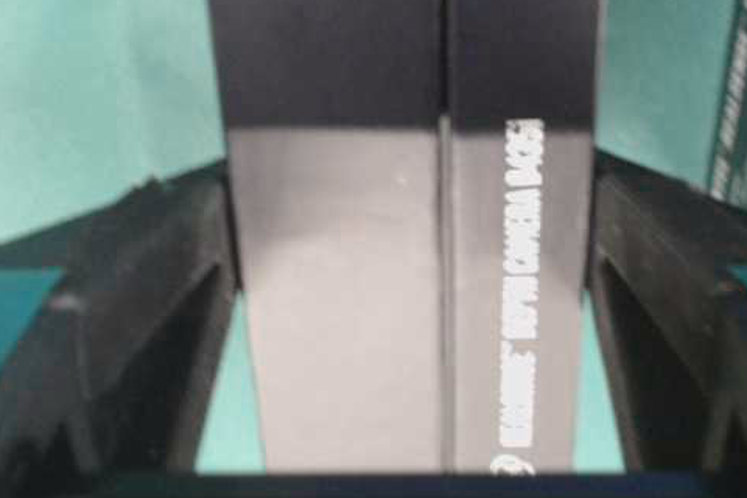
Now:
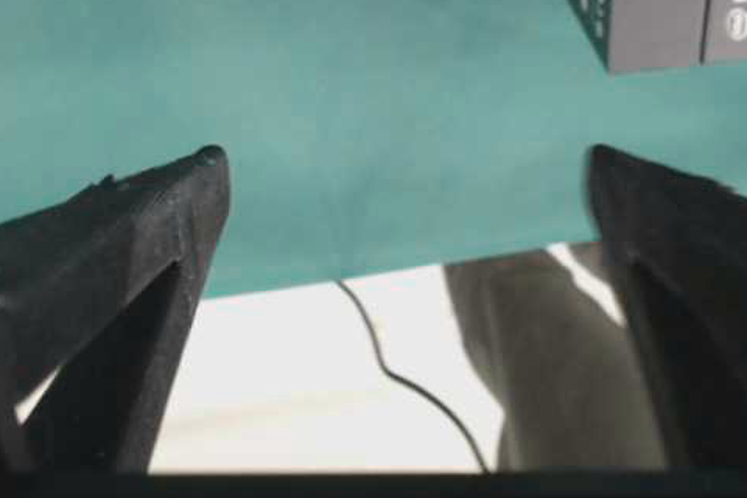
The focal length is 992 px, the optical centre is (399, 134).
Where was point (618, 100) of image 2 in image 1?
hidden
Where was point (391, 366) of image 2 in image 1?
out of view
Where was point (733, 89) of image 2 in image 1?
hidden
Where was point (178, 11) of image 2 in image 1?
out of view
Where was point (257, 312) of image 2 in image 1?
out of view
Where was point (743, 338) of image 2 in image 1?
on the gripper
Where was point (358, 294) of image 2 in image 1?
out of view
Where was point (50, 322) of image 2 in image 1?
on the gripper
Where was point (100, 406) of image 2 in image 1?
on the gripper
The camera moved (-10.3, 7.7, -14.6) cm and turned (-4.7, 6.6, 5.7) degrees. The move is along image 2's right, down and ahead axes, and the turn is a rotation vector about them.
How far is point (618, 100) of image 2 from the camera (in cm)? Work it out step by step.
In image 1: hidden, so can't triangulate
Depth by eye ≈ 43.7 cm
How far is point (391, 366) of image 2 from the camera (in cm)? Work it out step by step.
In image 1: out of view, so can't triangulate
Depth by eye ≈ 50.5 cm
